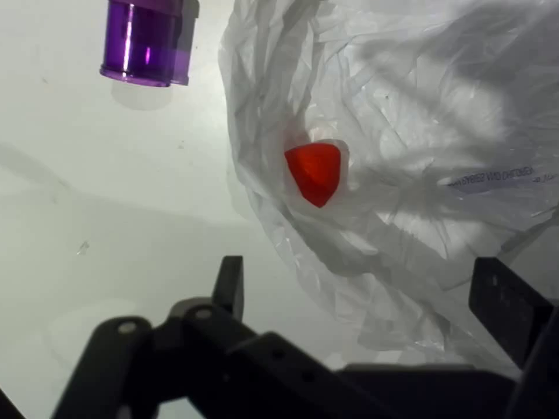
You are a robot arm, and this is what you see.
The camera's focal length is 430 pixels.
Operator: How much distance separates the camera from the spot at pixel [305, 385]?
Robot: The spot at pixel [305, 385] is at a depth of 82 millimetres.
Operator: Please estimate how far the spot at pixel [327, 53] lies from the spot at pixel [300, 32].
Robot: In the real scene, the spot at pixel [327, 53] and the spot at pixel [300, 32] are separated by 26 millimetres, point to point.
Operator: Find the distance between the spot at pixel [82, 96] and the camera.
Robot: The picture puts the spot at pixel [82, 96] at a depth of 328 millimetres.
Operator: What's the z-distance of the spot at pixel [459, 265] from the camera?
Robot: The camera depth at the spot at pixel [459, 265] is 308 millimetres.
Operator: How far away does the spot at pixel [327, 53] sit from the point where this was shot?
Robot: From where the picture was taken, the spot at pixel [327, 53] is about 277 millimetres away.
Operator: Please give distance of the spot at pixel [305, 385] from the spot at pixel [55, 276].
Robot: distance from the spot at pixel [305, 385] to the spot at pixel [55, 276] is roughly 373 millimetres
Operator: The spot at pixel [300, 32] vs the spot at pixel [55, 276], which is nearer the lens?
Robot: Of the spot at pixel [55, 276] and the spot at pixel [300, 32], the one nearer the lens is the spot at pixel [300, 32].
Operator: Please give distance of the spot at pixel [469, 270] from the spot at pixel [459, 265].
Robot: The spot at pixel [469, 270] and the spot at pixel [459, 265] are 8 millimetres apart.
